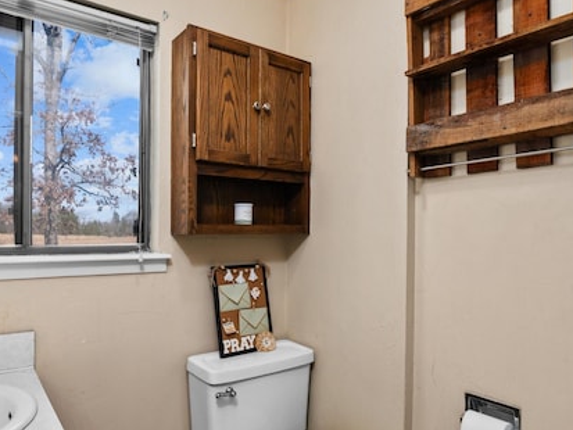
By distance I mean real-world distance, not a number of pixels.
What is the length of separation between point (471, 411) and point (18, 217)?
1.67 metres

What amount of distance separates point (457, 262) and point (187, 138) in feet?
3.50

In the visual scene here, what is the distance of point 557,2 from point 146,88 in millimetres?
1404

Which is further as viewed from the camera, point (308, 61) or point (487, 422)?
point (308, 61)

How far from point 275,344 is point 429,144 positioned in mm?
1062

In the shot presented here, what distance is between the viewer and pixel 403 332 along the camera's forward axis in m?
1.55

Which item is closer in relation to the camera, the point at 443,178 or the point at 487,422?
the point at 487,422

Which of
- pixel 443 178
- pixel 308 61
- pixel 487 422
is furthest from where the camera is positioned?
pixel 308 61

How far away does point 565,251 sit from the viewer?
1285 millimetres

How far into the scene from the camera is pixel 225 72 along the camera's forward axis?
167 cm

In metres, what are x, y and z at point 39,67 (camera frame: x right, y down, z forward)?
(-0.92, -0.55, 1.45)

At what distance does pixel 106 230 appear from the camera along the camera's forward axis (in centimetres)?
158

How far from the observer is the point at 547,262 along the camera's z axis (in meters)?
1.31

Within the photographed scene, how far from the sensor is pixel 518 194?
4.54ft

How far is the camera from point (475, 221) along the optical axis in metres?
1.47

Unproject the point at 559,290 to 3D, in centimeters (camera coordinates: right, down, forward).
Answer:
(77, 22, 129)

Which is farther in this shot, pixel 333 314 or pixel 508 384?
pixel 333 314

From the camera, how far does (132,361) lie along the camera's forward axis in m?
1.53

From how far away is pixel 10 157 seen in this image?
1.37m

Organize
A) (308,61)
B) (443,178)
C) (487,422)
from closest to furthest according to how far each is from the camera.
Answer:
(487,422)
(443,178)
(308,61)

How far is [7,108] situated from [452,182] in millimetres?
1594

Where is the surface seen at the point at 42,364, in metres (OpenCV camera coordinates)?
(-0.86, 0.53, 1.32)

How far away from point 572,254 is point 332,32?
125 centimetres
